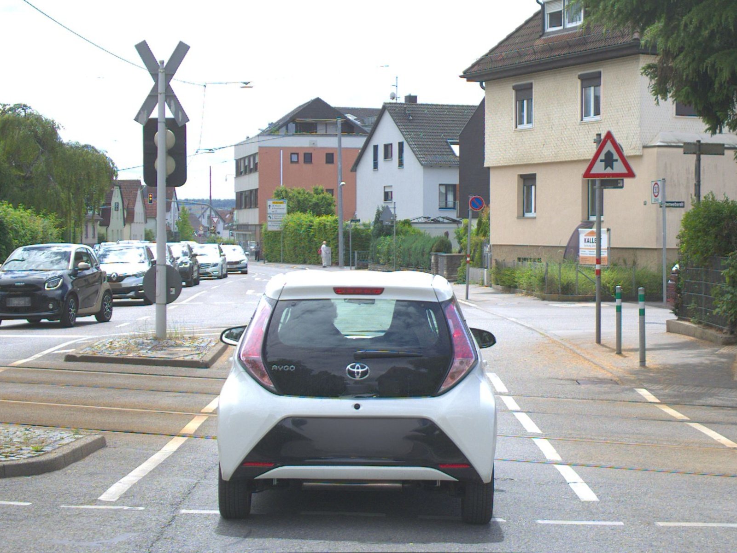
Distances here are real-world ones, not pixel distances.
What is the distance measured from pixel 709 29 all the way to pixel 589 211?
25.1m

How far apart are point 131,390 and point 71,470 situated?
6800 millimetres

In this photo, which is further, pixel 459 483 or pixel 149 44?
pixel 149 44

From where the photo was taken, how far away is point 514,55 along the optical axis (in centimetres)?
5022

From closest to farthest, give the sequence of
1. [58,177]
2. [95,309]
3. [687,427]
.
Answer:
[687,427], [95,309], [58,177]

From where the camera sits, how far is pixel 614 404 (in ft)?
54.9

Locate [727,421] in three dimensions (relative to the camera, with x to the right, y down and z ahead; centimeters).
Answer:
(347, 140, 1523)

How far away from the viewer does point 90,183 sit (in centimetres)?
6849

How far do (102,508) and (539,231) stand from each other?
40.7 m

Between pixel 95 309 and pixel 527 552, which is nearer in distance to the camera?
pixel 527 552

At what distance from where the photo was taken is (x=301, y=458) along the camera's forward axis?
8.51m

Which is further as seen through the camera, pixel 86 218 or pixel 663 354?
pixel 86 218

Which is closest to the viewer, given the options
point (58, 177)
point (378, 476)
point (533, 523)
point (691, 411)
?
point (378, 476)

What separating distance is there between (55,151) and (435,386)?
59.9 m

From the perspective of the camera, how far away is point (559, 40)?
48094 millimetres

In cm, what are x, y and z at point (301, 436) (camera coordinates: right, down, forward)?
(-36, 85, 846)

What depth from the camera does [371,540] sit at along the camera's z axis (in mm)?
8678

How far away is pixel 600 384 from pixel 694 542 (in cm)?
963

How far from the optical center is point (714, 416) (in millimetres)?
15691

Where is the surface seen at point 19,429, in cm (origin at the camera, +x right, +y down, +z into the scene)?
(-294, 128, 1332)

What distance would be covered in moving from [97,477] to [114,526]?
199 cm

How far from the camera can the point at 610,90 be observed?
45.8 meters

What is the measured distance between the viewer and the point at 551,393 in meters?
17.6
